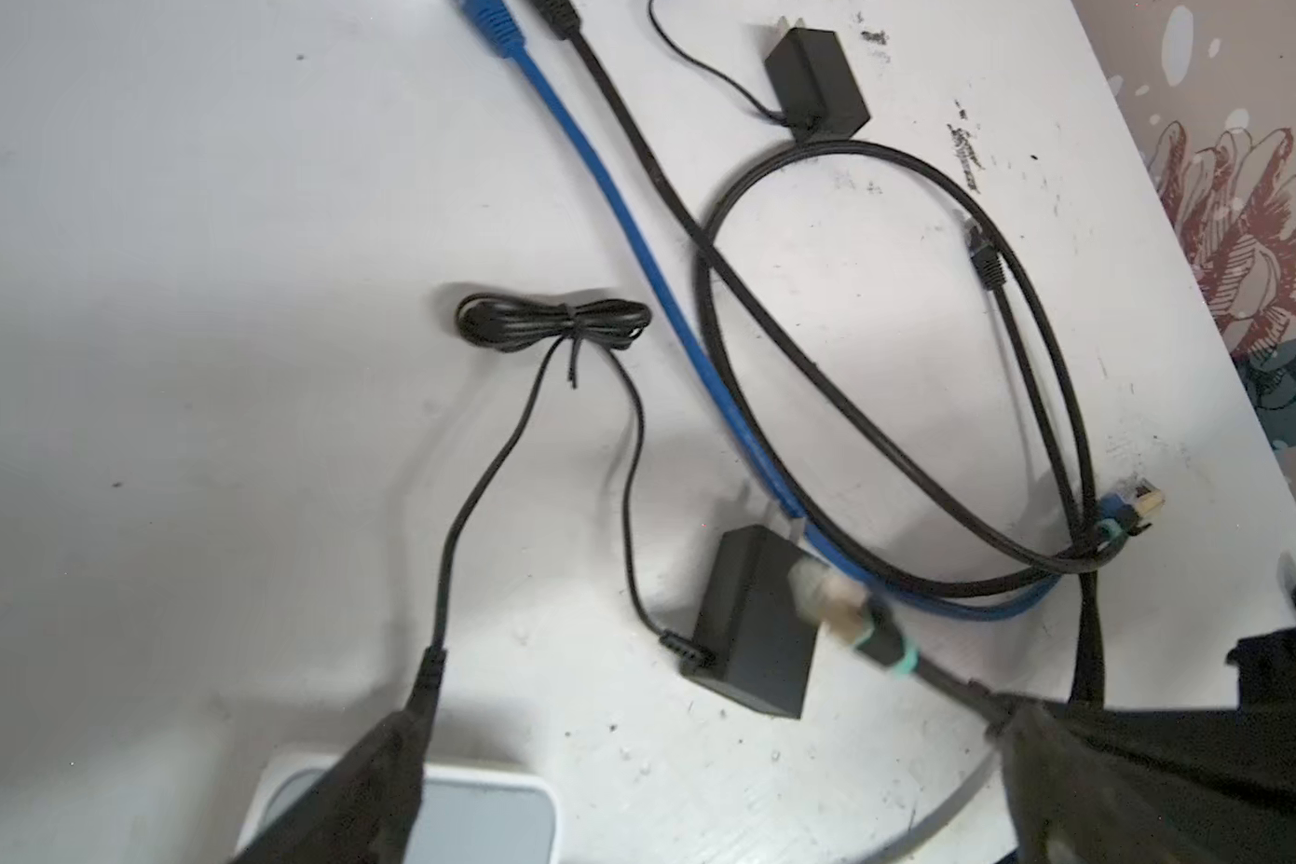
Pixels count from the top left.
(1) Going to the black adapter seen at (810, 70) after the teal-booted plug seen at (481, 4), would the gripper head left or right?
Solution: right
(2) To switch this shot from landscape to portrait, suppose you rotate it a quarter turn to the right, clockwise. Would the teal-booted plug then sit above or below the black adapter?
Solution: above
